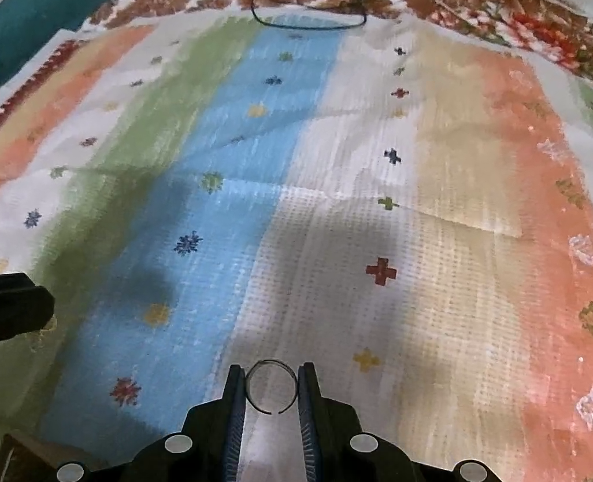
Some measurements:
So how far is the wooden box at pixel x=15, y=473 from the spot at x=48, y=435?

approximately 7.3 cm

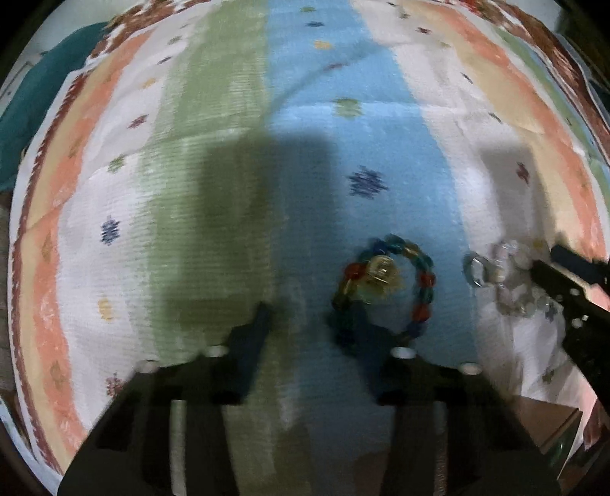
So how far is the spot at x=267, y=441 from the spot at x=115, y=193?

approximately 20.2 cm

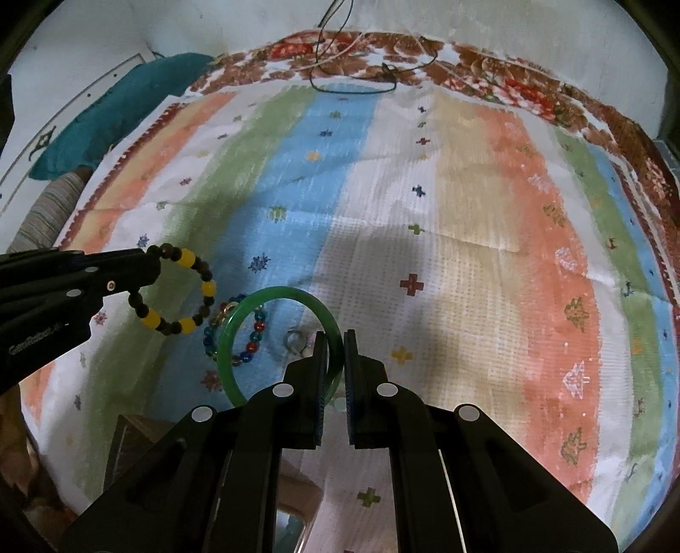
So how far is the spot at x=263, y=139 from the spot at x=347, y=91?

approximately 21.5 cm

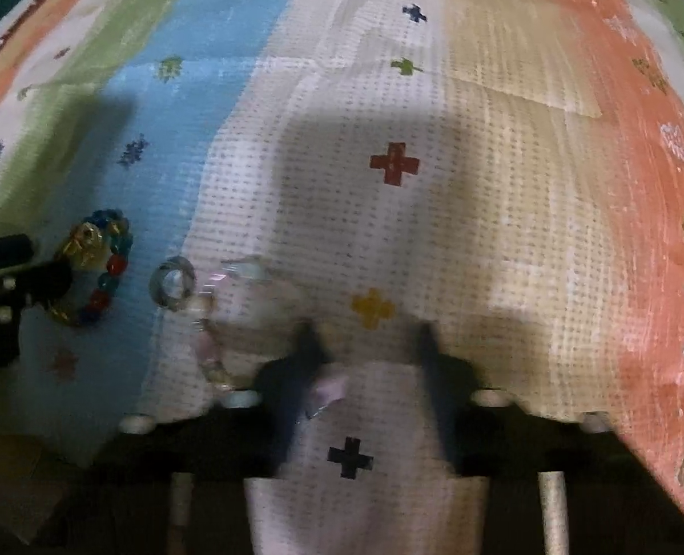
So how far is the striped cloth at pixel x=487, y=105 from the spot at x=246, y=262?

approximately 13.2 cm

